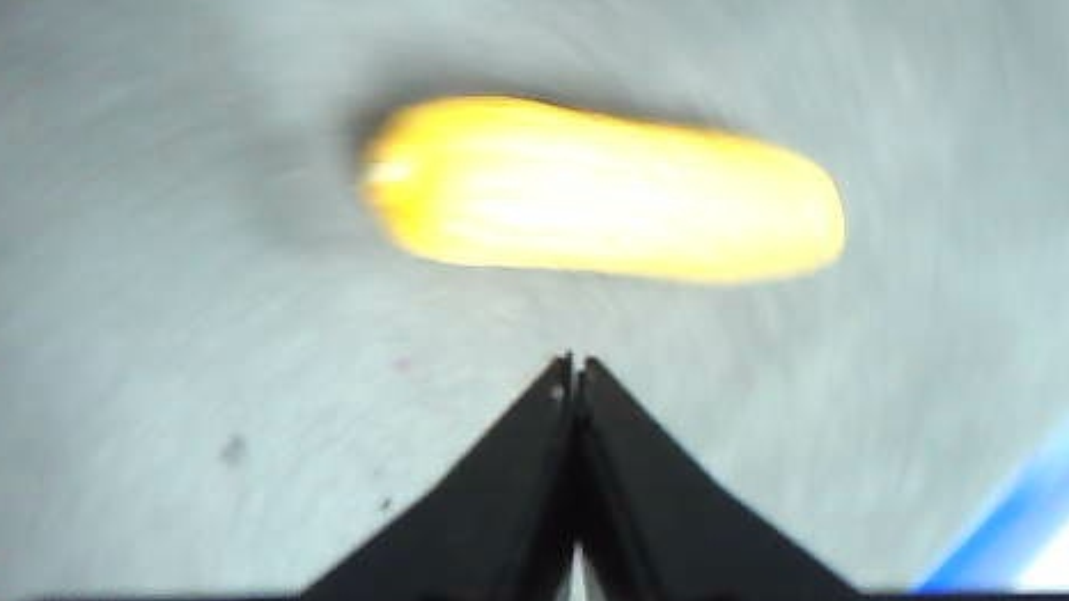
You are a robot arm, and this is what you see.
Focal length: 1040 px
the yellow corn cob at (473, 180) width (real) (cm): 3.8
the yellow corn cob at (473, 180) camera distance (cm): 23.8
